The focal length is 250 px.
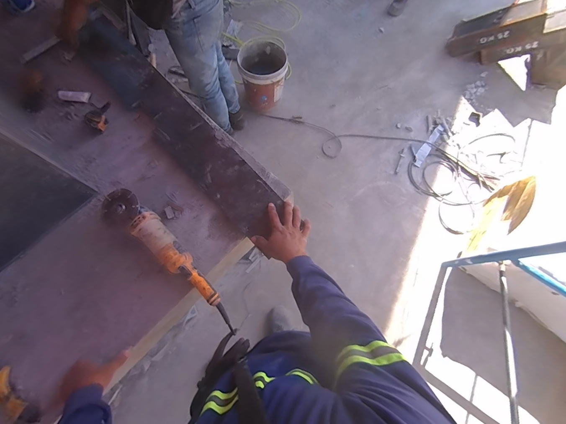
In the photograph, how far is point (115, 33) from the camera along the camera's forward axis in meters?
0.92

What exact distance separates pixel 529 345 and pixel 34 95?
238.2 cm

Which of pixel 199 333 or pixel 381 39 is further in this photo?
pixel 381 39

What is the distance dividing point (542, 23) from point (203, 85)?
85.70 inches

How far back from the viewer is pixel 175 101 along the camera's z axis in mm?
822

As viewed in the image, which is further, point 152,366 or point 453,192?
point 453,192

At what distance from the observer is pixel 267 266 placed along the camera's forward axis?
1391mm

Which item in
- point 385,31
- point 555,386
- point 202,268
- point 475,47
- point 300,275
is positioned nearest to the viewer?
point 300,275

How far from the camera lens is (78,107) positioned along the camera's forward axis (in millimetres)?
840

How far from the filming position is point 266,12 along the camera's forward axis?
6.734 ft

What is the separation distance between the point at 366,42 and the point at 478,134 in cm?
108.9

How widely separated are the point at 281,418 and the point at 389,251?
133.6 centimetres

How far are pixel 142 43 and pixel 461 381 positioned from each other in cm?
291.8

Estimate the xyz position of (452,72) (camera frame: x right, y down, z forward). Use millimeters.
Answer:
(1279, -1055, 1916)

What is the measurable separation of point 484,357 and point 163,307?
150.0cm

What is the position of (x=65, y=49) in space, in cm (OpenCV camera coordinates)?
(-77.5, -57.9, 90.8)

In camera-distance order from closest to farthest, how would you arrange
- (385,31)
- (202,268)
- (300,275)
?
1. (300,275)
2. (202,268)
3. (385,31)

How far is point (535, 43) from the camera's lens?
1718mm

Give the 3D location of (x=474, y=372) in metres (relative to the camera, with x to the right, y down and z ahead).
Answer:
(0.943, 0.794, 1.255)

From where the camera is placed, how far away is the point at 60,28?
3.042 feet

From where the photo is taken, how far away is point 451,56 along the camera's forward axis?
1.94m

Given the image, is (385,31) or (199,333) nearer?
(199,333)

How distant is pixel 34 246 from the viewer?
27.68 inches
